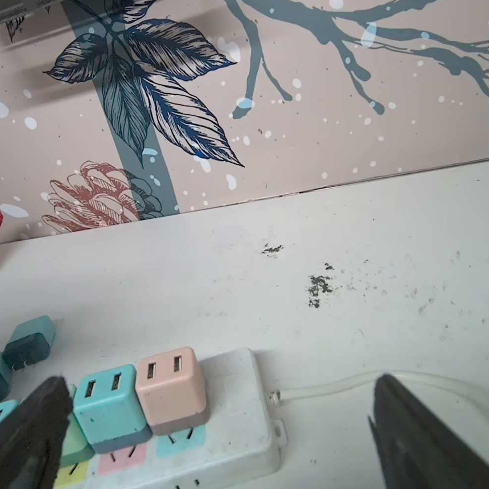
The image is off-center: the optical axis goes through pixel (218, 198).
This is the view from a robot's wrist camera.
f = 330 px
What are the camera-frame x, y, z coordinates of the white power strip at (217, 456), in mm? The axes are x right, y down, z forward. (-2, 156, 216)
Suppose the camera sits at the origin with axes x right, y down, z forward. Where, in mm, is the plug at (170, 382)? (-32, 111, 216)
